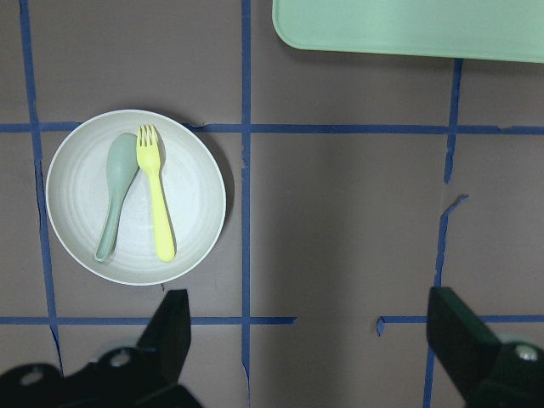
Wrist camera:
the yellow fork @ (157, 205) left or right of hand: left
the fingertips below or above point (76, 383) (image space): above
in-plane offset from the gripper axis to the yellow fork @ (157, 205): left by 0.158 metres, down by 0.026 metres
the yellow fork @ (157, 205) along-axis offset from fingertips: 0.295 metres
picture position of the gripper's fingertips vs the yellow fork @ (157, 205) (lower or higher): lower
